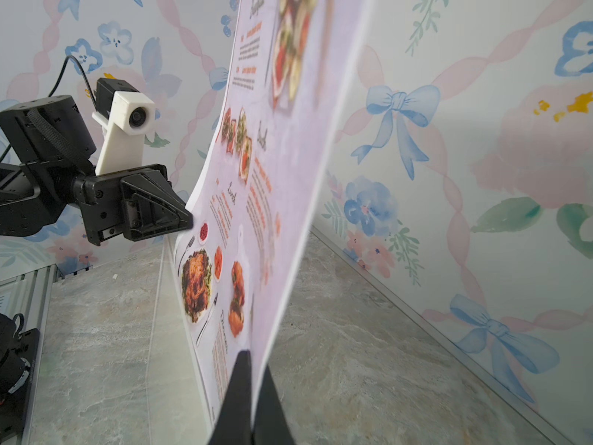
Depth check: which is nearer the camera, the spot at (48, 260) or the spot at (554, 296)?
the spot at (554, 296)
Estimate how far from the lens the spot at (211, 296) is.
15.9 centimeters
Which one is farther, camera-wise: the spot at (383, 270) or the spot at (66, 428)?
the spot at (383, 270)
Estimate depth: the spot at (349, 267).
68.7 centimeters
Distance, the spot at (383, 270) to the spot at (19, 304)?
89.7 centimeters
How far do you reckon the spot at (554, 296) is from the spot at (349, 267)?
35.4 centimeters
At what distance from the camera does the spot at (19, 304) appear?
50.6 centimeters
